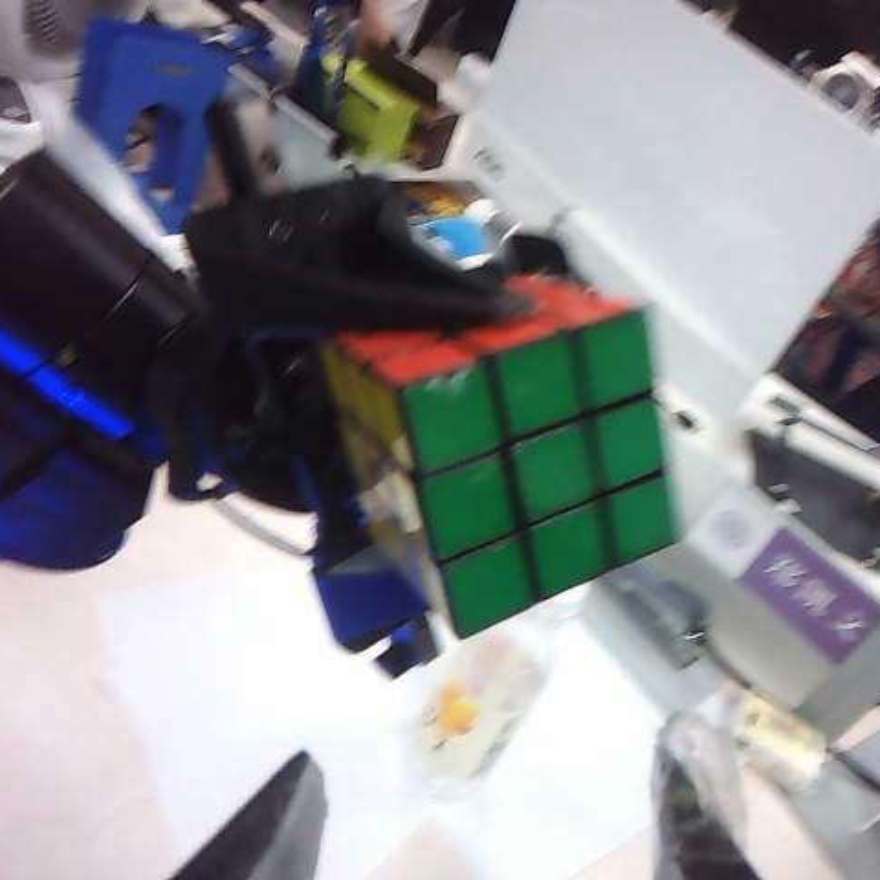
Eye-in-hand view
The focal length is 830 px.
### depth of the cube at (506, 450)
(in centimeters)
Looks like 16.2 centimetres.

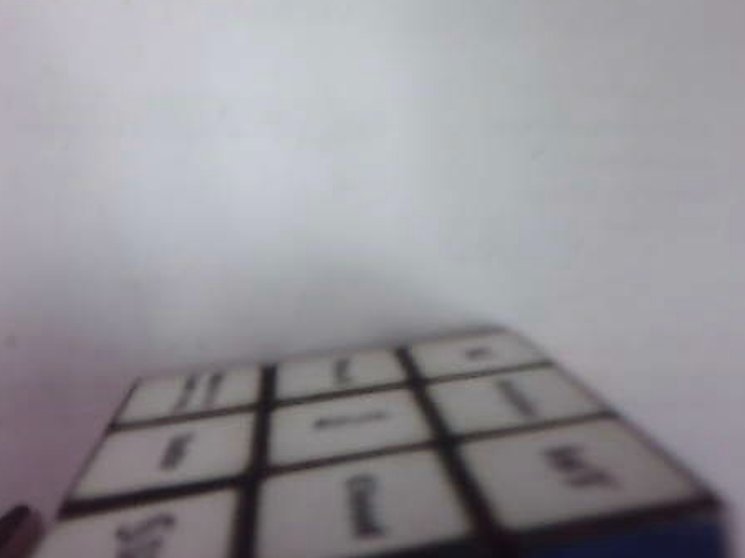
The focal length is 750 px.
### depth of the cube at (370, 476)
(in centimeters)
Looks like 6.8 centimetres.

